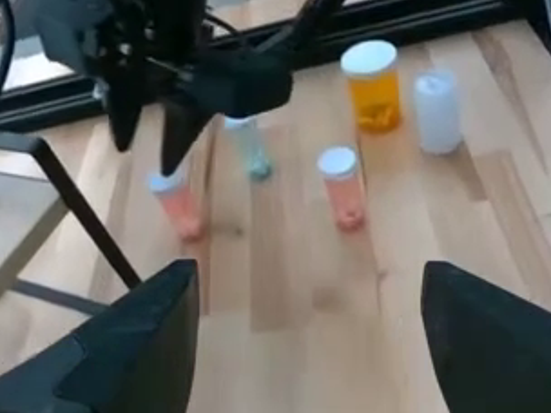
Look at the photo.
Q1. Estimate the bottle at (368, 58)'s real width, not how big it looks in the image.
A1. About 0.039 meters.

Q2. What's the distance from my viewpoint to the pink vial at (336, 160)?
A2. About 0.399 meters.

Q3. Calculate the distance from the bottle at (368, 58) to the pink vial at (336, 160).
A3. About 0.111 meters.

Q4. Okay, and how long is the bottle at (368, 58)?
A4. About 0.073 meters.

